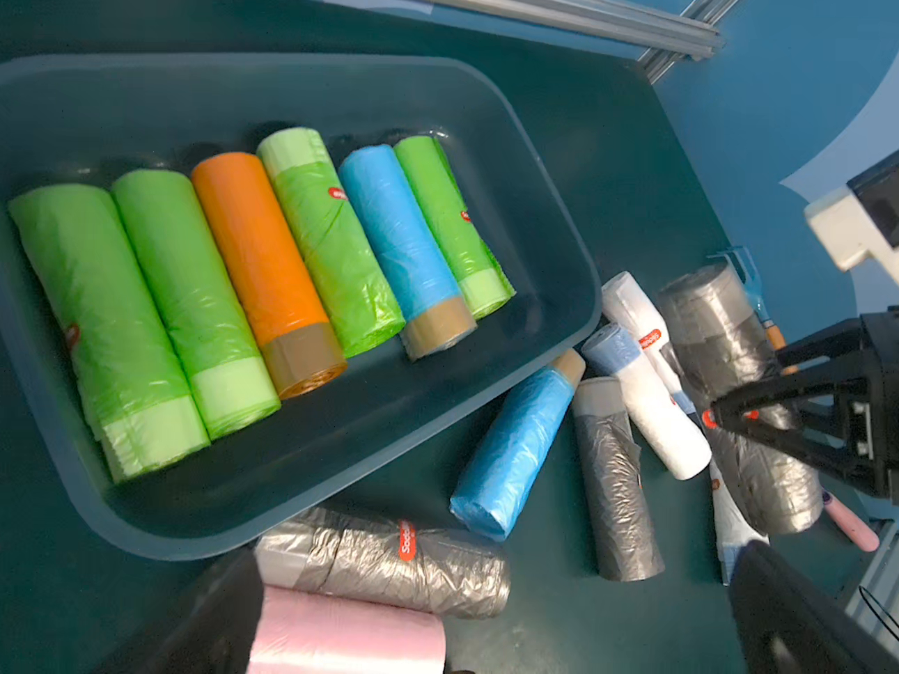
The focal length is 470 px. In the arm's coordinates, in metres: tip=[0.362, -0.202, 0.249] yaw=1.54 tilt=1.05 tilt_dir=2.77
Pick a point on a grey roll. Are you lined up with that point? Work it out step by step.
Grey roll: at (610, 452)
Going straight down, the gripper lands at: (306, 553)
Offset right in the picture ≈ 0.225 m
Offset up in the picture ≈ 0.066 m
Picture right, in the arm's axes = (cos(yaw), sin(yaw)) = (cos(1.54), sin(1.54)) = (0.031, 1.000)
Picture up, in the arm's axes = (-sin(yaw), cos(yaw)) = (-1.000, 0.031)
Move = offset right × picture right + offset up × picture up = 0.225 × (0.031, 1.000) + 0.066 × (-1.000, 0.031) = (-0.059, 0.227) m
Target = tip + move = (0.362, -0.202) + (-0.059, 0.227) = (0.303, 0.025) m
Distance to move = √((-0.059)² + 0.227²) = 0.235 m
Lined up (within 0.02 m)? 0.235 ≥ 0.02, so no
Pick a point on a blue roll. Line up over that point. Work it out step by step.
Blue roll: at (494, 487)
Going straight down, the gripper lands at: (306, 553)
Offset right in the picture ≈ 0.115 m
Offset up in the picture ≈ 0.037 m
Picture right, in the arm's axes = (cos(yaw), sin(yaw)) = (cos(1.54), sin(1.54)) = (0.031, 1.000)
Picture up, in the arm's axes = (-sin(yaw), cos(yaw)) = (-1.000, 0.031)
Move = offset right × picture right + offset up × picture up = 0.115 × (0.031, 1.000) + 0.037 × (-1.000, 0.031) = (-0.033, 0.116) m
Target = tip + move = (0.362, -0.202) + (-0.033, 0.116) = (0.329, -0.086) m
Distance to move = √((-0.033)² + 0.116²) = 0.121 m
Lined up before moving (within 0.02 m)? 0.121 ≥ 0.02, so no
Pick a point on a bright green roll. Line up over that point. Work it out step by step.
Bright green roll: at (420, 153)
Going straight down, the gripper lands at: (306, 553)
Offset right in the picture ≈ 0.037 m
Offset up in the picture ≈ 0.256 m
Picture right, in the arm's axes = (cos(yaw), sin(yaw)) = (cos(1.54), sin(1.54)) = (0.031, 1.000)
Picture up, in the arm's axes = (-sin(yaw), cos(yaw)) = (-1.000, 0.031)
Move = offset right × picture right + offset up × picture up = 0.037 × (0.031, 1.000) + 0.256 × (-1.000, 0.031) = (-0.255, 0.045) m
Target = tip + move = (0.362, -0.202) + (-0.255, 0.045) = (0.107, -0.157) m
Distance to move = √((-0.255)² + 0.045²) = 0.259 m
Lined up before moving (within 0.02 m)? 0.259 ≥ 0.02, so no
